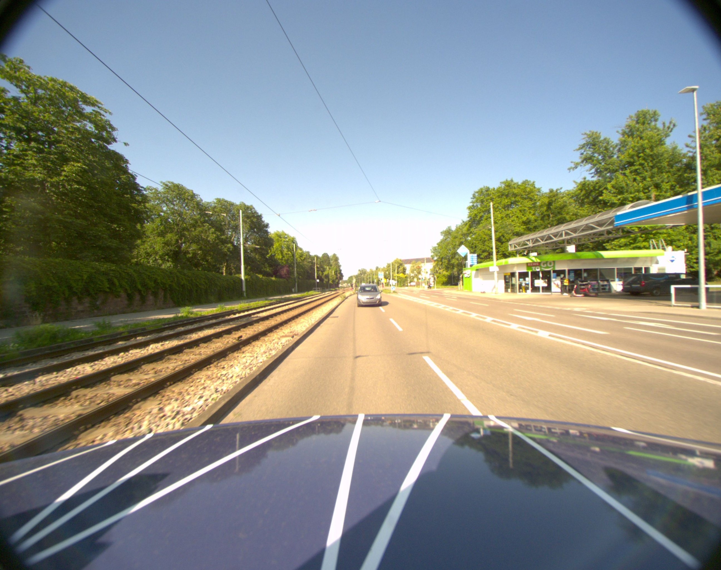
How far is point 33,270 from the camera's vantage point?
35.4ft

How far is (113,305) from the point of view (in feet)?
47.6

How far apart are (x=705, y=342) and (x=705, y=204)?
33.4 ft

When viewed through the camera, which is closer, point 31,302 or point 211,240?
point 31,302

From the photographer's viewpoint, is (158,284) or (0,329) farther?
(158,284)

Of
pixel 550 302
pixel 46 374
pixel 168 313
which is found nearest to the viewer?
pixel 46 374

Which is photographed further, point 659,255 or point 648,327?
point 659,255

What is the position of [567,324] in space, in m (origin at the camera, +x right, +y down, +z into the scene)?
(7.47, 1.35, 9.21)

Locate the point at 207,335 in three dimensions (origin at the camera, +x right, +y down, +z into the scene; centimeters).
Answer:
(-582, 178, 953)

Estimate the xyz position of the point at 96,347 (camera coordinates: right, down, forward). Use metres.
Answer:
(-7.83, 1.77, 7.48)

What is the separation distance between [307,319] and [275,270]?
39.1 meters

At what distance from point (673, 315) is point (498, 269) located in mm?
19191

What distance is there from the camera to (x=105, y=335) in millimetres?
8963

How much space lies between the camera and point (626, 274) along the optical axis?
72.0 feet

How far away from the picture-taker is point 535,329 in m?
8.41

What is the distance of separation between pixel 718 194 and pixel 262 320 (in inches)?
844

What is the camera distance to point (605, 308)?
47.3 ft

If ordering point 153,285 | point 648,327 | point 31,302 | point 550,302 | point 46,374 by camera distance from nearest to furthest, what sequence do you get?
1. point 46,374
2. point 648,327
3. point 31,302
4. point 153,285
5. point 550,302

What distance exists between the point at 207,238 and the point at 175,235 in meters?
3.43

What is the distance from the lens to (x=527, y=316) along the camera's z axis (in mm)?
11755

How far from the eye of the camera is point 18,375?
18.4 ft

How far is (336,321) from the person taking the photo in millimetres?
11843

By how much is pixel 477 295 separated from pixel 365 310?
19.5m
